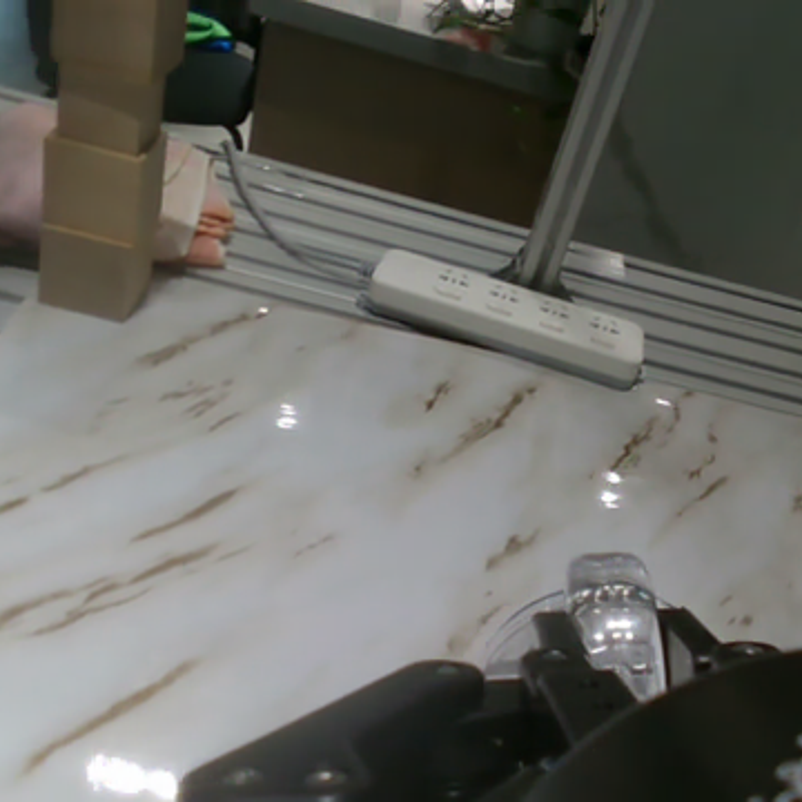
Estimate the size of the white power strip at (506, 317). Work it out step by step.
True span ≈ 21.9 cm
Endpoints: (373, 276), (642, 359)
Span in pixels = sqrt((642 - 373)^2 + (359 - 276)^2) = 282 px
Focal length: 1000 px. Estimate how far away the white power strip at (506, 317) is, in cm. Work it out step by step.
Distance from the camera = focal length * true span / span in pixels = 1000 * 21.9 / 282 = 77.7 cm
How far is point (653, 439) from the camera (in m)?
0.73
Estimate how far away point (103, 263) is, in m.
0.67
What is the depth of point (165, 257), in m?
0.76
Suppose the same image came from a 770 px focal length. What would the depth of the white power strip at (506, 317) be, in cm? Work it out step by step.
Distance from the camera = focal length * true span / span in pixels = 770 * 21.9 / 282 = 59.8 cm
